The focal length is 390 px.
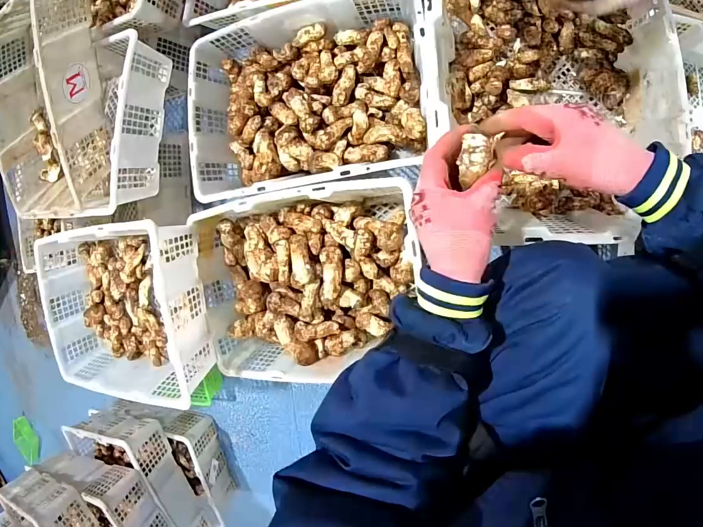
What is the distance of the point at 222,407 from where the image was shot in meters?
0.984

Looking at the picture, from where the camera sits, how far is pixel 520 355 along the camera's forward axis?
1.139ft

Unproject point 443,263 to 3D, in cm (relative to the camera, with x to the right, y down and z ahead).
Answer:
(7.7, 0.0, 31.9)

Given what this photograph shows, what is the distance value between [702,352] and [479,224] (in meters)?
0.259

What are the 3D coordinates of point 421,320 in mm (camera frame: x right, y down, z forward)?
(57, 46, 311)

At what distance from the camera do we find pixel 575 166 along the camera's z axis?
0.832 feet

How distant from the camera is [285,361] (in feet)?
2.562

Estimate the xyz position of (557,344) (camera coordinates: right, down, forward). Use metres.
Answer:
(0.194, 0.077, 0.326)

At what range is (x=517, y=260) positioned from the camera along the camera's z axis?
14.28 inches

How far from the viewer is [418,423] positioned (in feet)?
0.960

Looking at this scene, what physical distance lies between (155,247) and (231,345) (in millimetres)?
313

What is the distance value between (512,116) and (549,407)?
279 millimetres

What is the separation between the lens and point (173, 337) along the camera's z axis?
62.8 centimetres

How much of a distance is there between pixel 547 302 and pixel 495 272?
0.067 meters

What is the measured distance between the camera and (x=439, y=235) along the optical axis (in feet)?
1.043

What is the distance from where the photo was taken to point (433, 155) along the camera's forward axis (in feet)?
1.064

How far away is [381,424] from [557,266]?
0.222m

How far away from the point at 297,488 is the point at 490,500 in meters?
0.154
